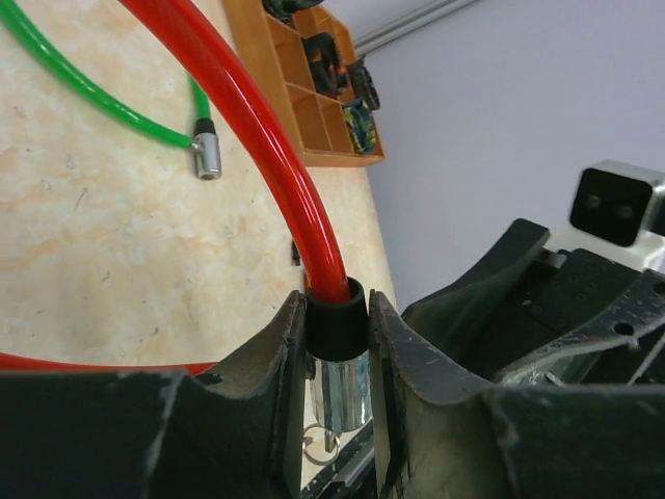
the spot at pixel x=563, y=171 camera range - 71.2 cm
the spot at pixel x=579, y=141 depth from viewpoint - 70.1 cm
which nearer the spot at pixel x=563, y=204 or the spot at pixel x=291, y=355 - the spot at pixel x=291, y=355
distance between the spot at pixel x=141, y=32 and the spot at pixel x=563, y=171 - 67.7 cm
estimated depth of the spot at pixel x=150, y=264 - 31.1 cm
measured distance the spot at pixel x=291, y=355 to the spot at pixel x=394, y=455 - 3.0 cm
